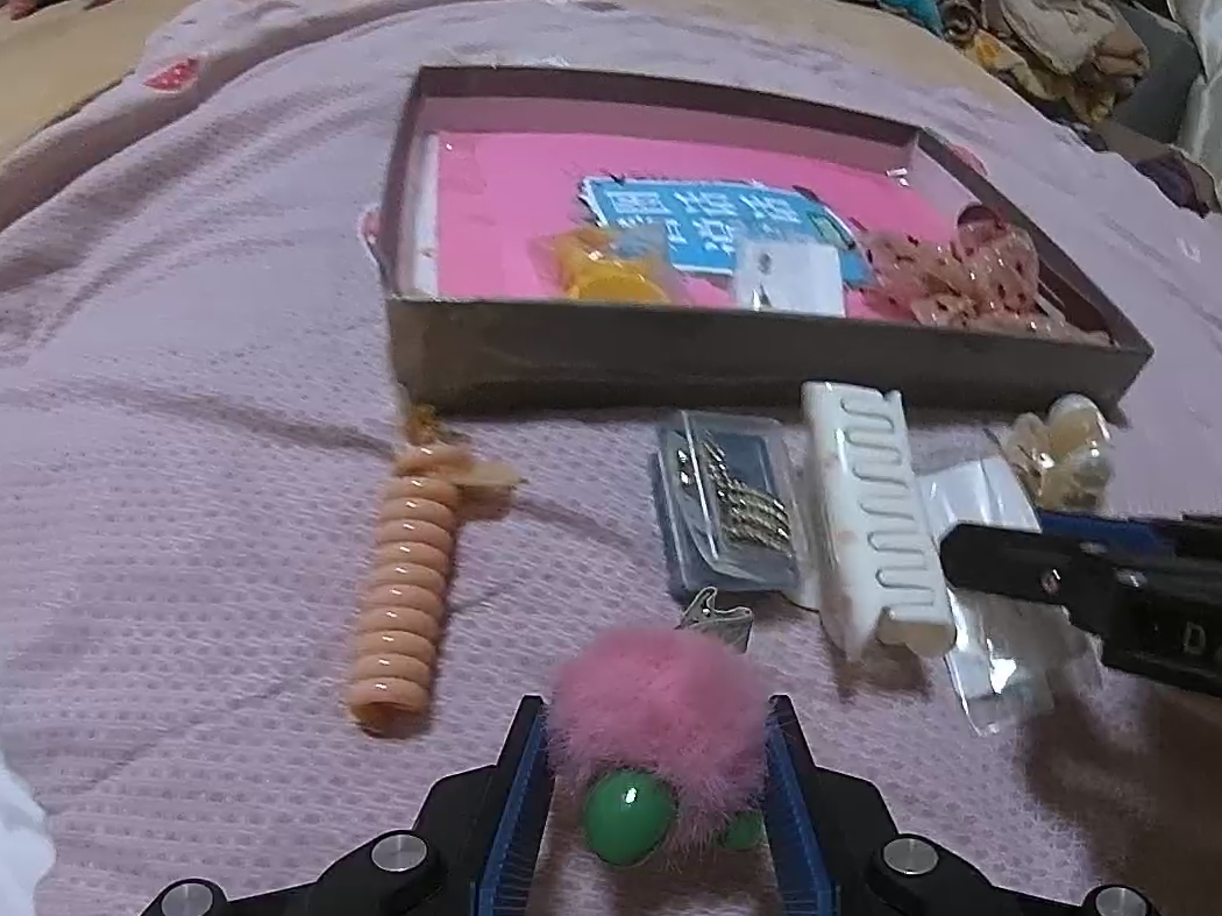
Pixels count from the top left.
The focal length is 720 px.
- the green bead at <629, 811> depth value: 9.5 centimeters
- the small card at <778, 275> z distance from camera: 25.0 centimeters
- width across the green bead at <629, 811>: 1.3 centimeters
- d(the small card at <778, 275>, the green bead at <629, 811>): 21.3 centimeters
